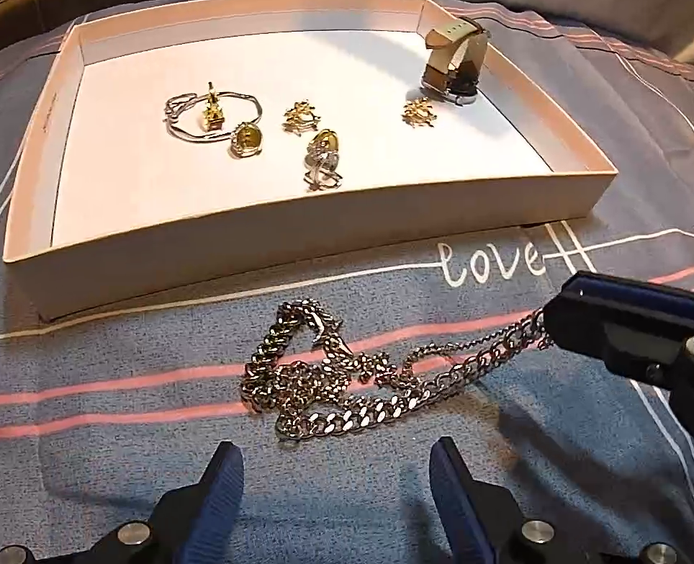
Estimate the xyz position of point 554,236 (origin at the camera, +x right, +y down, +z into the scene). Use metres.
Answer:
(0.116, -0.028, 0.229)

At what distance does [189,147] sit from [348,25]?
20.9 centimetres

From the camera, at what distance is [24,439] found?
0.406 feet

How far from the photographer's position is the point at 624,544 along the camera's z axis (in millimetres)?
120

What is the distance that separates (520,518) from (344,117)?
232 millimetres

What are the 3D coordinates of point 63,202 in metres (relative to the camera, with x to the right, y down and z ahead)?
(-0.143, -0.044, 0.189)

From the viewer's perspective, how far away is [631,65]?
430 mm

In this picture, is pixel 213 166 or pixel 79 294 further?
pixel 213 166

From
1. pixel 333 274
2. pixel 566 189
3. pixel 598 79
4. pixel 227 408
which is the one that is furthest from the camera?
pixel 598 79

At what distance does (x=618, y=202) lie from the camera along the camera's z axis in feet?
0.836

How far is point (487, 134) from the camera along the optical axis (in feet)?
0.884

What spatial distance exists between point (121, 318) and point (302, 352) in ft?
0.241

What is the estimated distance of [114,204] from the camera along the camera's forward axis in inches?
7.55

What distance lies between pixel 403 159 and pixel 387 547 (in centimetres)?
19.0

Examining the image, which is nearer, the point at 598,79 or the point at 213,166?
the point at 213,166

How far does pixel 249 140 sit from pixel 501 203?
5.14 inches

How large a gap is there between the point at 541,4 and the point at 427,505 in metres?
0.584

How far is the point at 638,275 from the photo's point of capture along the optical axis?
218 mm

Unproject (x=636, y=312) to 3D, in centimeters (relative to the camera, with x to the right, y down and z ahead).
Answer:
(7.7, 0.6, 9.9)

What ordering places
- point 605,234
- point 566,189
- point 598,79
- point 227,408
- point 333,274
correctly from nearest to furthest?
point 227,408 < point 333,274 < point 566,189 < point 605,234 < point 598,79

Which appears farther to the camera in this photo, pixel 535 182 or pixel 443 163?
pixel 443 163

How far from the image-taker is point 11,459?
0.387 ft

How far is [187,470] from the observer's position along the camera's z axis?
0.419 ft
